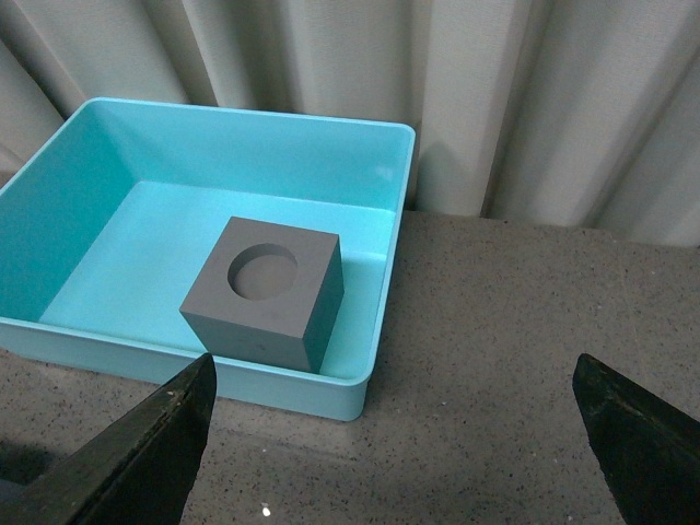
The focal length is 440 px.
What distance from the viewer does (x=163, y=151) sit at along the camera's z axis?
45.3 centimetres

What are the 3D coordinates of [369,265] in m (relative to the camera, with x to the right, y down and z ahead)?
(0.017, -0.002, 0.411)

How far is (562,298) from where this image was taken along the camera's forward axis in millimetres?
384

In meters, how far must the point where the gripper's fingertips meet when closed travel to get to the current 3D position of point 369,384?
0.252

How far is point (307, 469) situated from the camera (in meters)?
0.307

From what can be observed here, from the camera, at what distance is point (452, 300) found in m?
0.387

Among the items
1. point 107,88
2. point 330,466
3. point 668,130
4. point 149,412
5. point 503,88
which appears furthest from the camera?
point 107,88

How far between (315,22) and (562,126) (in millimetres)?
223

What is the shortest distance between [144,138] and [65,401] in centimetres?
26.0

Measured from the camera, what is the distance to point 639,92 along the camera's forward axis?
0.316 metres

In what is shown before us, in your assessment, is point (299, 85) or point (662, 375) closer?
point (662, 375)

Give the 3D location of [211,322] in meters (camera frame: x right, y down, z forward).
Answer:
(-0.094, 0.037, 0.294)

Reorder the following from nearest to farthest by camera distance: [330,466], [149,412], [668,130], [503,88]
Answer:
1. [149,412]
2. [330,466]
3. [503,88]
4. [668,130]

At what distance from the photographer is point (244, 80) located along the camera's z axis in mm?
392

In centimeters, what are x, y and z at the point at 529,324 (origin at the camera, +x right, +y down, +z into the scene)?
(15.2, 4.8, 36.9)

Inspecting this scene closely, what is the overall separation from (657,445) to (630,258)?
1.295 feet

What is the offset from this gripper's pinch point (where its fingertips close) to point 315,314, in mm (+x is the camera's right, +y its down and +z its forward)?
(-32, 10, 201)

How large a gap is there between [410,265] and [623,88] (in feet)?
0.710

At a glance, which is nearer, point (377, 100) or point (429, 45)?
point (429, 45)

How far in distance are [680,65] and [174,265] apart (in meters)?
0.446

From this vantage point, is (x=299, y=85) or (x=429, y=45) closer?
(x=429, y=45)

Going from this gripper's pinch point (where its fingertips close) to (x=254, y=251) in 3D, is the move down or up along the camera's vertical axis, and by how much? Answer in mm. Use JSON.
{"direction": "up", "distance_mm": 35}

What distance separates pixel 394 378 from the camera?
0.345 meters

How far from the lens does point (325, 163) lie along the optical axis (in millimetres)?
422

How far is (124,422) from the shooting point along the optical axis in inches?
2.93

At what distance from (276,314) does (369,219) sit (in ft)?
0.621

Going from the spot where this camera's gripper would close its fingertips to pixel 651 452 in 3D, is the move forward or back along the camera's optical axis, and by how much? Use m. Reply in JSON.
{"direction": "back", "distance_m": 0.023}
